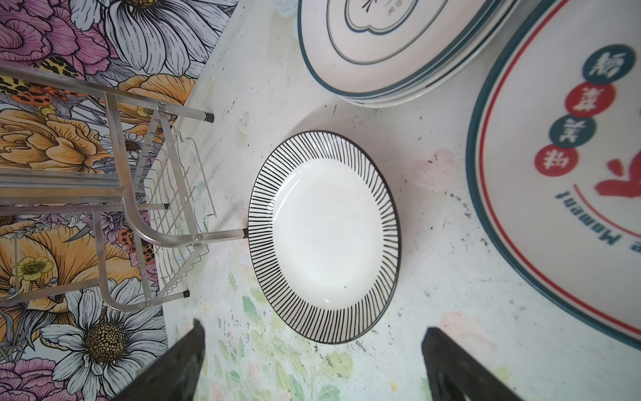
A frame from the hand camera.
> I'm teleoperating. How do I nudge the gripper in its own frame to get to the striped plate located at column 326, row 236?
Right by 0.016 meters, then down by 0.053 meters, then forward by 0.160 meters
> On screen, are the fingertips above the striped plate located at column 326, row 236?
No
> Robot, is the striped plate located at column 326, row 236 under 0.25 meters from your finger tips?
Yes
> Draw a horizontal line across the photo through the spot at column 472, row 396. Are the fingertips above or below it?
Above
